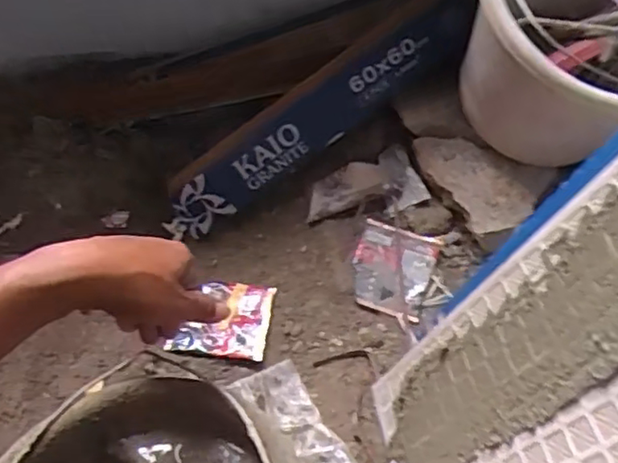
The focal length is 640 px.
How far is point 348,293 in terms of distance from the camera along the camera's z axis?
2.399ft

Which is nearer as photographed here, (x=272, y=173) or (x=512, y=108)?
(x=512, y=108)

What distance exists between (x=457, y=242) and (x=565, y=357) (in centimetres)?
32.9

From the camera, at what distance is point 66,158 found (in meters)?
0.885

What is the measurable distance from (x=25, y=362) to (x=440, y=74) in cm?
59.1

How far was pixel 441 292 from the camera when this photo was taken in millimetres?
728

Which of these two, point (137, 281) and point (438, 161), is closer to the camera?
point (137, 281)

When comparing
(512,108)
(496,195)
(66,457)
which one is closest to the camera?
(66,457)

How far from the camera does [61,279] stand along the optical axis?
0.395 metres

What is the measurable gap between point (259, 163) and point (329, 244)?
129 mm

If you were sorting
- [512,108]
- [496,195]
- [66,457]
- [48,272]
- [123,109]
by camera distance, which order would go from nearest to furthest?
[48,272] < [66,457] < [512,108] < [496,195] < [123,109]

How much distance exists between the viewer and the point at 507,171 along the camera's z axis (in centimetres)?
75.1

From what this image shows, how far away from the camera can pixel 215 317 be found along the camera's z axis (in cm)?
48.8

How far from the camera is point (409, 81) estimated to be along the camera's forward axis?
0.789 meters

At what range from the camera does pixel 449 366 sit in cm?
55.8

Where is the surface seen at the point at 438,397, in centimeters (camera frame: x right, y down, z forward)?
(11.7, 15.0, 57.4)

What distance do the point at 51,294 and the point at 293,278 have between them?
38.0 centimetres

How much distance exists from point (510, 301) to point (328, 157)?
354mm

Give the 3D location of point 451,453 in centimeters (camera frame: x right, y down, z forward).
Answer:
(12.2, 19.0, 54.3)

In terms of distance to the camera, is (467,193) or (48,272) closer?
(48,272)

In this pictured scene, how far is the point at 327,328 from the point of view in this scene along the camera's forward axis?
2.352ft

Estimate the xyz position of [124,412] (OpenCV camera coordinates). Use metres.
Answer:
(-0.149, 0.146, 0.512)

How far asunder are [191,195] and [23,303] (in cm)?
37.6
